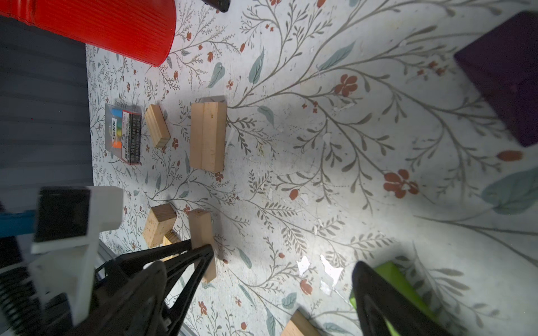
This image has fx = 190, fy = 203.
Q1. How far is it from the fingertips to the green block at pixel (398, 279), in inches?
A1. 3.9in away.

